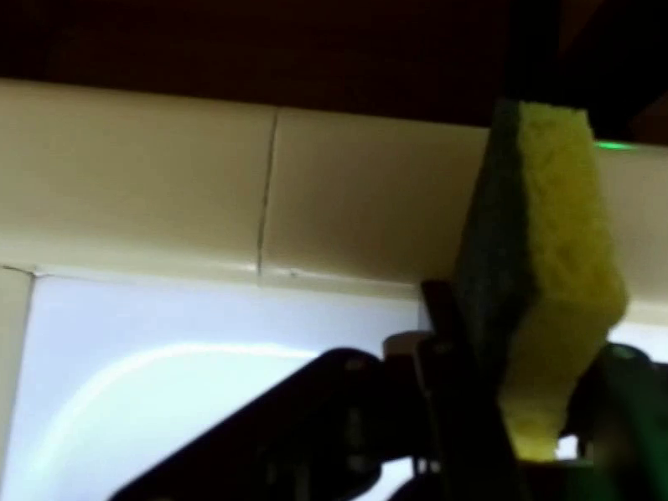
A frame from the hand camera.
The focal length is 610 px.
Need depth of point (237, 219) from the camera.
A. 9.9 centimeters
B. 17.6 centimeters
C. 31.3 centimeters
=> B. 17.6 centimeters
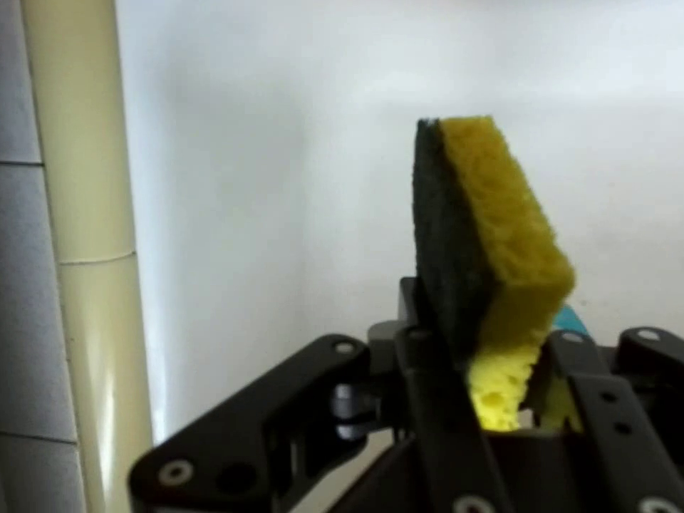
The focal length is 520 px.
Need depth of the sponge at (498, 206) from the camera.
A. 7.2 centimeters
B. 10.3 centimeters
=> B. 10.3 centimeters
